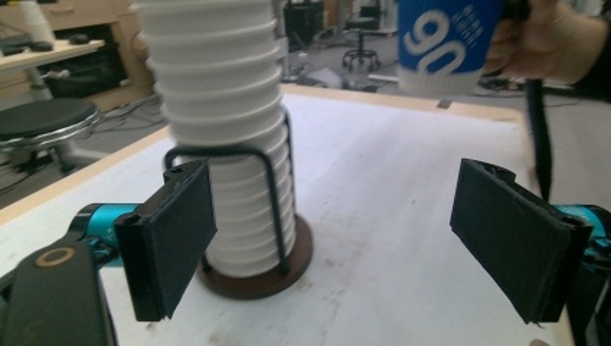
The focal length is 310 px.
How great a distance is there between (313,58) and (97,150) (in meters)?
2.315

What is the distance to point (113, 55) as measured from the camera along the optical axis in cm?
240.9

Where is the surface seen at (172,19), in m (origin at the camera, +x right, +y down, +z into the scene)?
(-0.066, -0.075, 0.153)

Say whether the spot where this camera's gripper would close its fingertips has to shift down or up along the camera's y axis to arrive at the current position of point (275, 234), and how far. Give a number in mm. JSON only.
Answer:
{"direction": "down", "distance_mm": 37}

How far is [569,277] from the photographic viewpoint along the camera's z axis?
0.212 feet

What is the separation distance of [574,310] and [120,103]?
9.777 ft

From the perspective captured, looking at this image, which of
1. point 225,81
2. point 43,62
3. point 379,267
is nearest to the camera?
point 225,81

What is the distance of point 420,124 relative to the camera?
50.3cm

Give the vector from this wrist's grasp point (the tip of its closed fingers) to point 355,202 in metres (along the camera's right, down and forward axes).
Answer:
(0.044, 0.025, 0.227)

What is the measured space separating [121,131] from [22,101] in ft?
1.952

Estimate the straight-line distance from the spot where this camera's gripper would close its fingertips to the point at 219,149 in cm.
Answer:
9.6

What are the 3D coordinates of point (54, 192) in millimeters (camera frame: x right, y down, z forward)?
(-320, 25, 394)

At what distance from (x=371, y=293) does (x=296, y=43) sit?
3832 mm

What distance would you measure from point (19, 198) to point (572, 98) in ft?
11.171

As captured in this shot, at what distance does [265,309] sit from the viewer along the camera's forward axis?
0.236 metres

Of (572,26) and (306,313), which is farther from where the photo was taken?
(572,26)

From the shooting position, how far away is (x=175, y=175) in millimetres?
89

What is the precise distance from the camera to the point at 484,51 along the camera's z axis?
0.672 ft

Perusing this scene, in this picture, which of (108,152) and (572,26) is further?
(108,152)

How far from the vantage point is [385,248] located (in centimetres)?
28.2

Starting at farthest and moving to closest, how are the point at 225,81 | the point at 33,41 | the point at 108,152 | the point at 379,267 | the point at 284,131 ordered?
the point at 108,152 → the point at 33,41 → the point at 379,267 → the point at 284,131 → the point at 225,81

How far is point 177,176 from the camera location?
0.088 m

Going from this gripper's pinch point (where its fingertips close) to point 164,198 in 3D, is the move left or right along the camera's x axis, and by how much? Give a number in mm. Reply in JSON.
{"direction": "left", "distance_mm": 44}

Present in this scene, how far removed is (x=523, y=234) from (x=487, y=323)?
7.40 inches

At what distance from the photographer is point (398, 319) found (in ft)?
0.733

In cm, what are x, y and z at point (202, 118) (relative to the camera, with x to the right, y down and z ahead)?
(-5.9, -3.1, 17.8)

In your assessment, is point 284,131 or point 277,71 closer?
point 277,71
